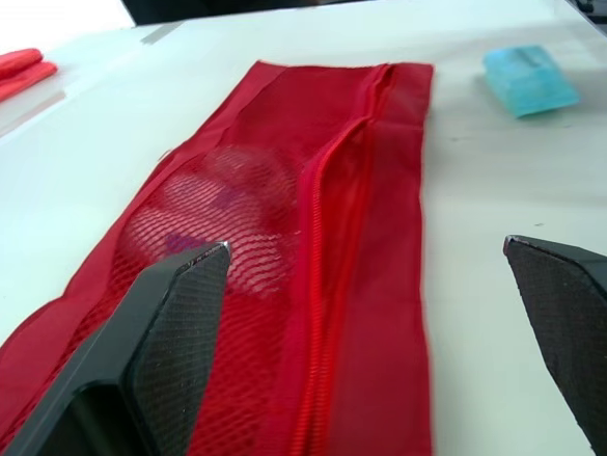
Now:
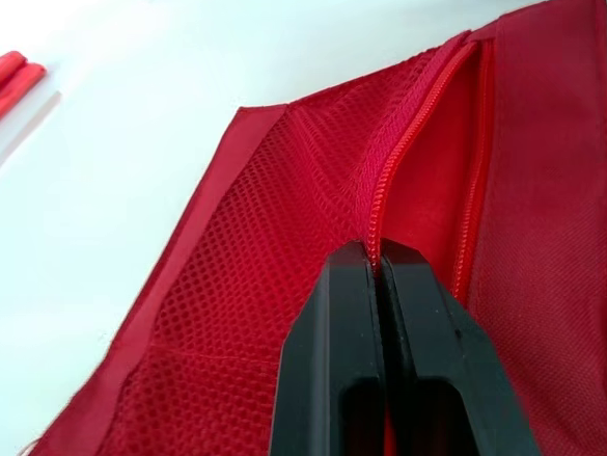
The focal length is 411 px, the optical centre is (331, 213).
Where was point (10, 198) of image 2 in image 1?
[34, 146]
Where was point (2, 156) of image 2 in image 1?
[17, 121]
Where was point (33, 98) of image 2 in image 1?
[44, 87]
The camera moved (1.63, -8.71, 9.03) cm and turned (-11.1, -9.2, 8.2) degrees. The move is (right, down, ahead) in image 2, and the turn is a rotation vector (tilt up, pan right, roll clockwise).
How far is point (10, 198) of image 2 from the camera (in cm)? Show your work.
In image 1: (34, 146)
Lens distortion: small
With the camera's turn undone = (34, 146) rotated by (11.1, 9.2, -8.2) degrees = (104, 109)
Parallax in x = 104 − 10 = 94 px
Pixels from centre = 104 − 331 = -227 px
Depth = (focal length × move right − pixels from centre × move ahead) ÷ parallax = (411 × 1.63 − (-227) × 9.03) ÷ 94 = (669.93 − (-2049.81)) ÷ 94 = 2719.74 ÷ 94 = 28.9 cm
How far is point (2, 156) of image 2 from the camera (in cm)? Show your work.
In image 1: (17, 121)
Lens distortion: too large to triangulate
Depth ≈ 35.5 cm
